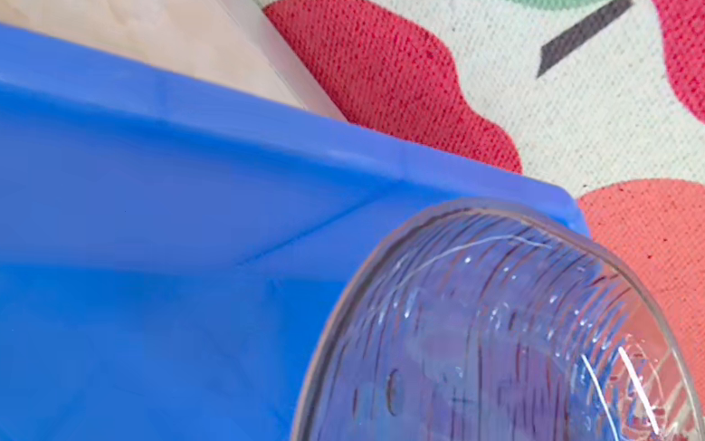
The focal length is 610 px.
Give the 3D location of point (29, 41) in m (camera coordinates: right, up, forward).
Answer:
(-0.057, 0.029, 0.103)

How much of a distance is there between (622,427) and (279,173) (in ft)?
0.38

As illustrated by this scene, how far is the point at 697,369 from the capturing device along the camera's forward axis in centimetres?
39.3

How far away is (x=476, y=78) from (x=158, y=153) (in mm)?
216

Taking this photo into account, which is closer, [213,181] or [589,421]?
[213,181]

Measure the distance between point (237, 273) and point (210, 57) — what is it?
0.306 ft

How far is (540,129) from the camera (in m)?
0.32

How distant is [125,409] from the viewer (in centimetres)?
18.6

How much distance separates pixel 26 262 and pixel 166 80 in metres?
0.09

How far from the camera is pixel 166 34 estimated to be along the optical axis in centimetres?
25.1

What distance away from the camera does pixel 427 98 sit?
331 mm

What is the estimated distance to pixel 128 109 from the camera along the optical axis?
11.7 cm

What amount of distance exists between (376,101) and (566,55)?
9.5cm

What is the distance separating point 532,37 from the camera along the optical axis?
0.30 meters

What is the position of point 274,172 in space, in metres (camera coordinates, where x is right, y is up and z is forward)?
(-0.021, 0.011, 0.154)

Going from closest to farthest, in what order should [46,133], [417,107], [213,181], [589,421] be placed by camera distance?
[46,133] → [213,181] → [589,421] → [417,107]

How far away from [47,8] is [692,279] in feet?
1.11

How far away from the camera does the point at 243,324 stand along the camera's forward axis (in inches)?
9.01

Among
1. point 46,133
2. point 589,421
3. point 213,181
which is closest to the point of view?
point 46,133

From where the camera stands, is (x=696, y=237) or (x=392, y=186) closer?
(x=392, y=186)

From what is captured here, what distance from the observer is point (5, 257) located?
6.74 inches

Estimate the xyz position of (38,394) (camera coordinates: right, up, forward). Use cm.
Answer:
(-9.5, -4.9, 16.8)

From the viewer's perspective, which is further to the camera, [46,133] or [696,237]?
[696,237]
